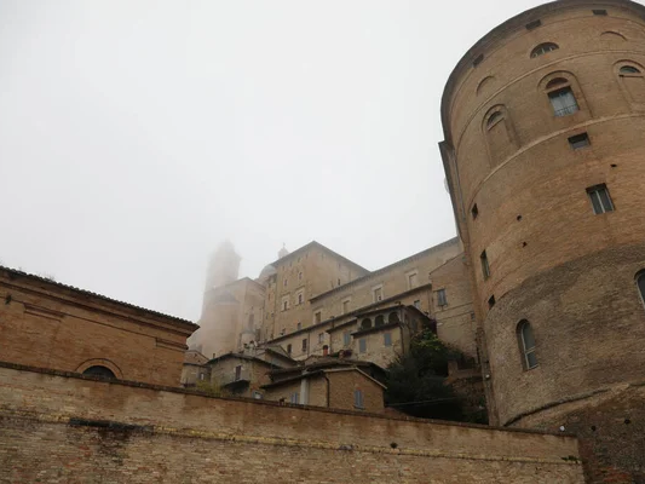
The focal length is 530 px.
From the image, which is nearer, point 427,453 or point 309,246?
point 427,453

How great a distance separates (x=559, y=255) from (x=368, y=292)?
29495mm

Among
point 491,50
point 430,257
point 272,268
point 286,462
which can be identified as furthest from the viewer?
point 272,268

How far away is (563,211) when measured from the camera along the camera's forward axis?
15.7 meters

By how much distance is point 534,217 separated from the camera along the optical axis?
16360 mm

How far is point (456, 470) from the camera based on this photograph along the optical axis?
11526mm

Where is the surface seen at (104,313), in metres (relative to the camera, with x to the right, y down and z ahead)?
(-6.88, 2.28, 16.81)

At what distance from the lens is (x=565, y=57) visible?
1859 centimetres

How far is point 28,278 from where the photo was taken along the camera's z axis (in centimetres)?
1563

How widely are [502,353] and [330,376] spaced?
7463 mm

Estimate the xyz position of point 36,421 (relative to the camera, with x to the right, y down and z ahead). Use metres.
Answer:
(-4.91, 3.09, 9.18)

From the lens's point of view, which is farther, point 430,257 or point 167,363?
point 430,257

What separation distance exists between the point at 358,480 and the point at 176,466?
3686 millimetres

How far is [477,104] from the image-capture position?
20.8 m

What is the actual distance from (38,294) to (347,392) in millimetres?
11595

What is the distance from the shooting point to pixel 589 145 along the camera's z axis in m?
16.4

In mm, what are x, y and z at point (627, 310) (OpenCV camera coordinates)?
(7813, 1753, 13273)

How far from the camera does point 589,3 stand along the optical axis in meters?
19.6

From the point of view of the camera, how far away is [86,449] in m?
9.27

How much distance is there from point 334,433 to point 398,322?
798 inches

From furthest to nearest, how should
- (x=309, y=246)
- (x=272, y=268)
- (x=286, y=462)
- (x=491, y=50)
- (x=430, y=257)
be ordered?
(x=272, y=268) > (x=309, y=246) > (x=430, y=257) > (x=491, y=50) > (x=286, y=462)

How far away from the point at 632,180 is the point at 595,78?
4653 millimetres

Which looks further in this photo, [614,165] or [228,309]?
[228,309]
